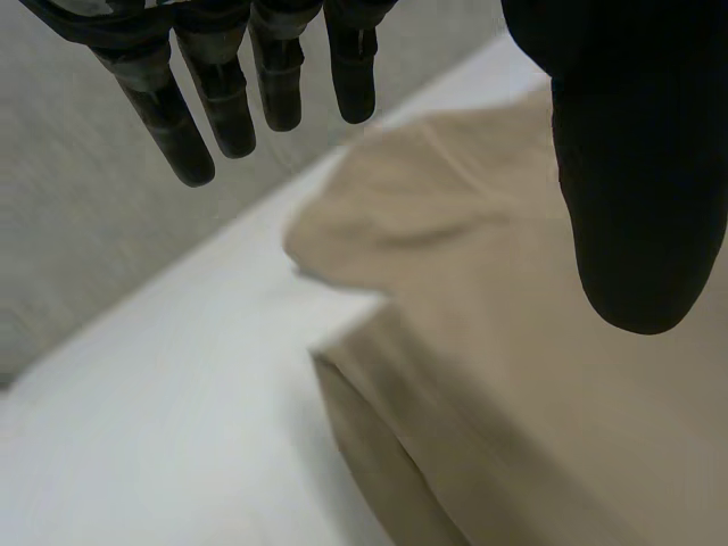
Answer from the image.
Query: the depth at the spot at (9, 196)?
Result: That's 0.619 m.
Query: Any idea how far the spot at (176, 468) is from the spot at (209, 495)?
Result: They're about 0.053 m apart.
Query: I'm trying to tell which is farther from the camera, the spot at (184, 259) or the spot at (7, 435).
Result: The spot at (184, 259) is farther.
Query: How far back from the lens is the spot at (209, 495)?
Result: Roughly 0.303 m.
